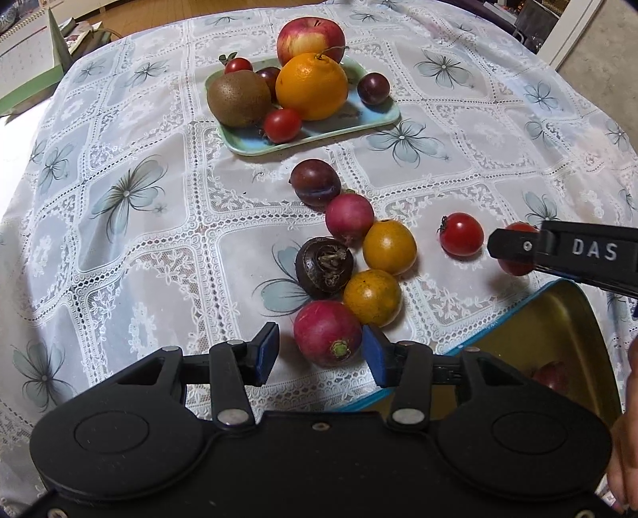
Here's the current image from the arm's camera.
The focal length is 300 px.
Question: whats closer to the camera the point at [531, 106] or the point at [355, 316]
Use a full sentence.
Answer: Of the point at [355, 316] and the point at [531, 106], the one nearer the lens is the point at [355, 316].

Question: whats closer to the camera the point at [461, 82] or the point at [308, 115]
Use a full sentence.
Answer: Of the point at [308, 115] and the point at [461, 82], the one nearer the lens is the point at [308, 115].

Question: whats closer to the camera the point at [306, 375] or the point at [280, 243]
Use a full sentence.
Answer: Of the point at [280, 243] and the point at [306, 375], the one nearer the lens is the point at [306, 375].

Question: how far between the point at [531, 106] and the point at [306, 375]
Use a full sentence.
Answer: The distance separating the point at [531, 106] and the point at [306, 375] is roughly 54.3 centimetres.

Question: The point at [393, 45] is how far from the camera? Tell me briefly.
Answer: The point at [393, 45] sits 32.0 centimetres from the camera.

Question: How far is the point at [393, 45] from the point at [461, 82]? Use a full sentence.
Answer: The estimated distance from the point at [461, 82] to the point at [393, 45] is 10.7 centimetres.

